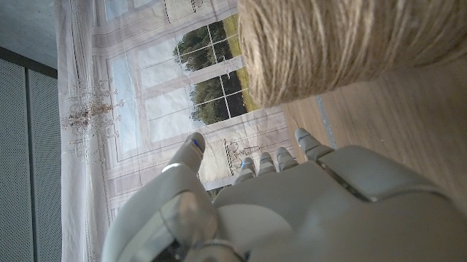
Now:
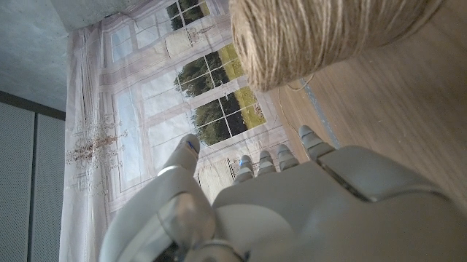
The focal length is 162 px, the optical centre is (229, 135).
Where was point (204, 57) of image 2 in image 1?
[207, 26]
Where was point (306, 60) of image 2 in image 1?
[317, 86]
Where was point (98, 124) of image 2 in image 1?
[93, 91]
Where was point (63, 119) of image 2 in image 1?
[55, 78]
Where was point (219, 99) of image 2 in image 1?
[220, 76]
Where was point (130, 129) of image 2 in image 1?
[126, 100]
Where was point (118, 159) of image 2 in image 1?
[114, 129]
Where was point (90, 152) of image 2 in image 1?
[86, 119]
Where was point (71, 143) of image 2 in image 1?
[65, 108]
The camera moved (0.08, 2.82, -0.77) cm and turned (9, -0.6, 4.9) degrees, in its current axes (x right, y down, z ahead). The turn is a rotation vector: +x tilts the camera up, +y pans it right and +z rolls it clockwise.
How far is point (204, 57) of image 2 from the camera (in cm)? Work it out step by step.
In image 1: (207, 26)
Lens distortion: small, but non-square pixels can throw off triangulation
Estimated depth ~ 65.8 cm
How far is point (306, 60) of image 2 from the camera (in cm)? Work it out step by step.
In image 1: (317, 86)
Lens distortion: small, but non-square pixels can throw off triangulation
Estimated depth ~ 10.1 cm
